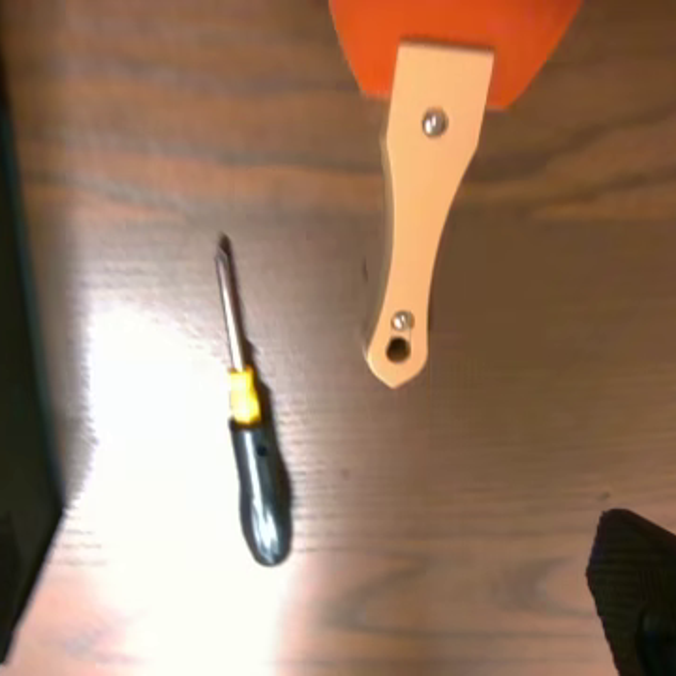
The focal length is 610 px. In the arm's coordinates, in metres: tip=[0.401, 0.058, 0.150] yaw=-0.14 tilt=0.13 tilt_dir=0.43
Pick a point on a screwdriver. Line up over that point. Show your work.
Screwdriver: at (254, 440)
Going straight down, the gripper lands at: (260, 280)
Gap right in the image ≈ -0.004 m
Gap up in the image ≈ -0.064 m
Image right, in the arm's axes = (cos(yaw), sin(yaw)) = (cos(-0.14), sin(-0.14)) = (0.990, -0.140)
Image up, in the arm's axes = (-sin(yaw), cos(yaw)) = (0.140, 0.990)
Move = gap right · image right + gap up · image up = -0.004 · (0.990, -0.140) + (-0.064) · (0.140, 0.990) = (-0.013, -0.063) m
Goal = tip + move = (0.401, 0.058) + (-0.013, -0.063) = (0.388, -0.005) m
Distance to move = √((-0.013)² + (-0.063)²) = 0.064 m
Lined up before moving (within 0.02 m)? 0.064 ≥ 0.02, so no
